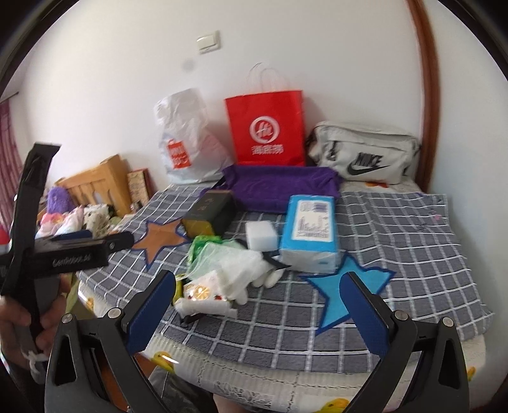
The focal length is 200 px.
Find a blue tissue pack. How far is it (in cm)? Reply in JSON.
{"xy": [309, 241], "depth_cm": 29.8}
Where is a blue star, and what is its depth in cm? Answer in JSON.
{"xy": [374, 277], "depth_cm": 27.0}
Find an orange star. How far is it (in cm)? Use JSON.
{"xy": [159, 235], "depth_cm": 44.6}
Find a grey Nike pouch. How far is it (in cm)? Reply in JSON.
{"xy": [360, 152], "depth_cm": 50.0}
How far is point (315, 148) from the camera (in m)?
0.581
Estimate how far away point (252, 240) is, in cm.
33.4
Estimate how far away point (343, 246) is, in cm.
35.0
